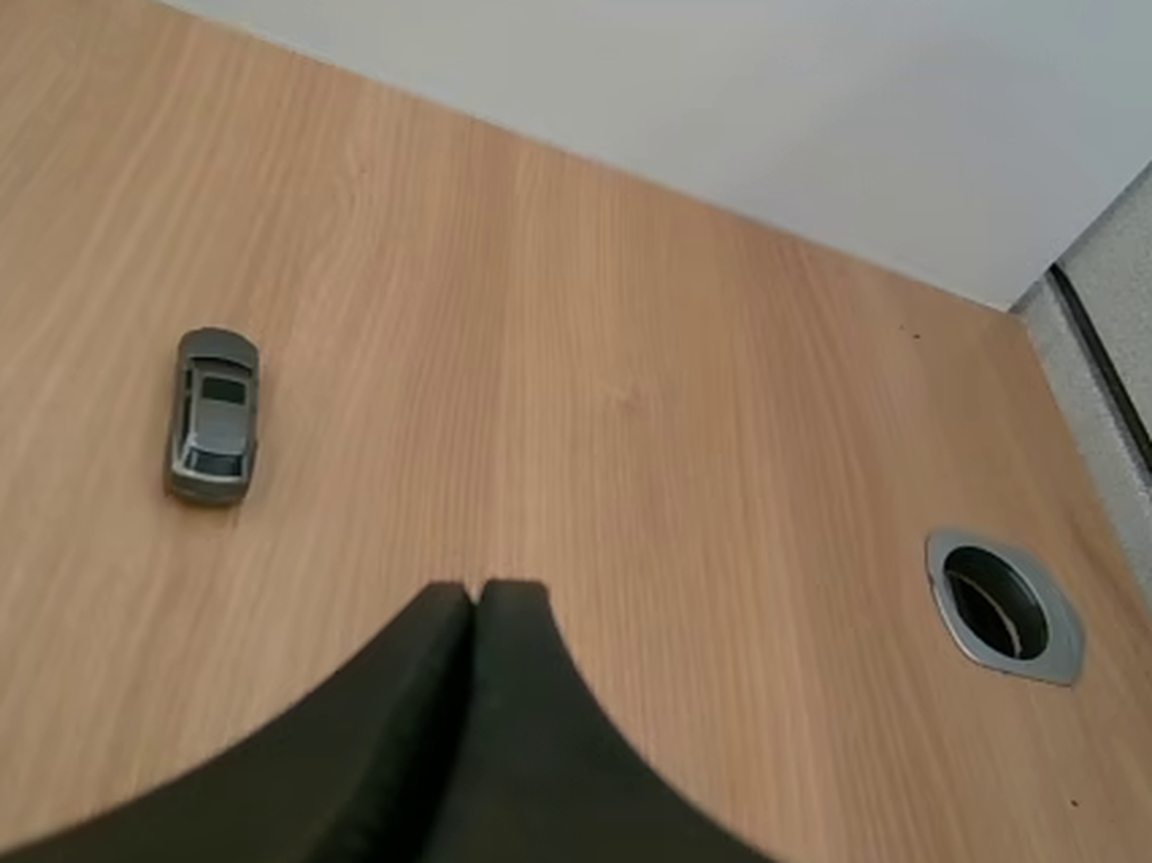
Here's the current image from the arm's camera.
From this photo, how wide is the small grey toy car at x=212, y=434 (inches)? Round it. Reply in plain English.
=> About 1 inch.
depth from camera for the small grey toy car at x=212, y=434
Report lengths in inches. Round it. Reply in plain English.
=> Depth: 13 inches.
